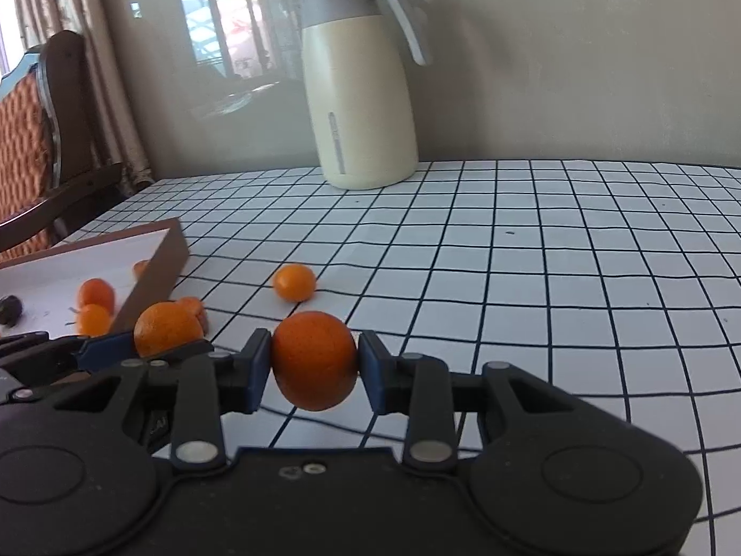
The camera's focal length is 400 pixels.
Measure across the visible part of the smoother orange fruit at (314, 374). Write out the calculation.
True span ≈ 3.4 cm
Opposite edges: (314, 311), (314, 411)
Span in pixels = 411 - 311 = 100 px
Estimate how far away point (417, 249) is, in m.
0.349
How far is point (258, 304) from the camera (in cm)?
32.4
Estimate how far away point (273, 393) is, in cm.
23.1
